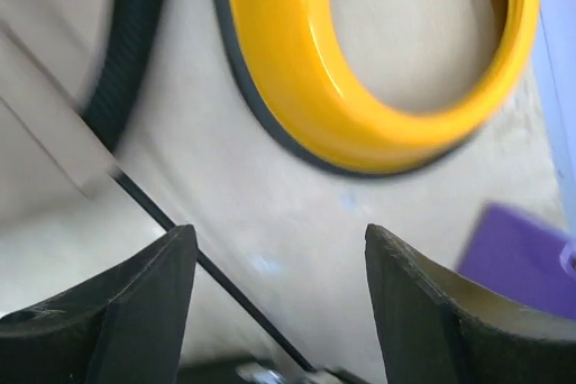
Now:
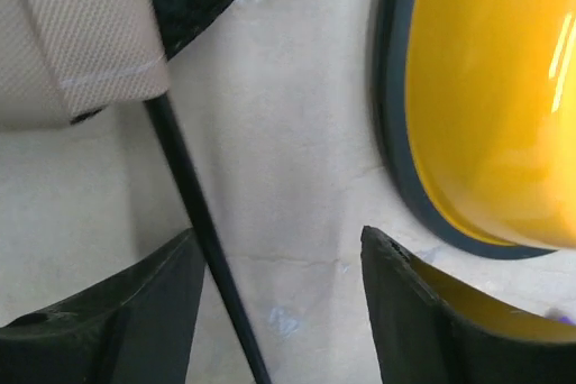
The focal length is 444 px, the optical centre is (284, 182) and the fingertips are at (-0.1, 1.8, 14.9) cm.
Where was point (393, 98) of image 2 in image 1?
[261, 109]
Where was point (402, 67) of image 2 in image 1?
[256, 91]
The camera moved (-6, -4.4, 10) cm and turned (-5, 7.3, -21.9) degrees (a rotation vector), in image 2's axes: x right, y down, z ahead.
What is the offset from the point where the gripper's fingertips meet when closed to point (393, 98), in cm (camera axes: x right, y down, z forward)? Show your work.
Same point in image 1: (261, 109)
Lens distortion: small
Without the rotation = (261, 109) rotated by (5, -7.3, 21.9) degrees = (241, 54)
Parallax in x = 241 - 393 = -152 px
Pixels from centre = 241 - 284 = -43 px
Depth = (focal length * move right - pixels from centre * move ahead) / parallax = (444 * (-6) - (-43) * 10) / (-152) = (-2664 - (-430)) / (-152) = -2234 / (-152) = 14.7 cm
Right of the camera = (x - centre x) * depth / focal length = (393 - 284) * 14.7 / 444 = 3.6 cm
Down from the camera = (y - centre y) * depth / focal length = (98 - 182) * 14.7 / 444 = -2.8 cm
From the fingertips = (right, down, depth) - fingertips = (3.6, -2.8, 14.7) - (-0.1, 1.8, 14.9) = (3.7, -4.6, -0.2) cm
Between the fingers? no
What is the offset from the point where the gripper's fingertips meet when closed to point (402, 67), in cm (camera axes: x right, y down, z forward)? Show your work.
Same point in image 1: (256, 91)
Lens distortion: small
Without the rotation = (256, 91) rotated by (5, -7.3, 21.9) degrees = (244, 34)
Parallax in x = 244 - 402 = -158 px
Pixels from centre = 244 - 284 = -40 px
Depth = (focal length * move right - pixels from centre * move ahead) / parallax = (444 * (-6) - (-40) * 10) / (-158) = (-2664 - (-400)) / (-158) = -2264 / (-158) = 14.3 cm
Right of the camera = (x - centre x) * depth / focal length = (402 - 284) * 14.3 / 444 = 3.8 cm
Down from the camera = (y - centre y) * depth / focal length = (67 - 182) * 14.3 / 444 = -3.7 cm
From the fingertips = (right, down, depth) - fingertips = (3.8, -3.7, 14.3) - (-0.1, 1.8, 14.9) = (3.9, -5.5, -0.6) cm
Between the fingers? no
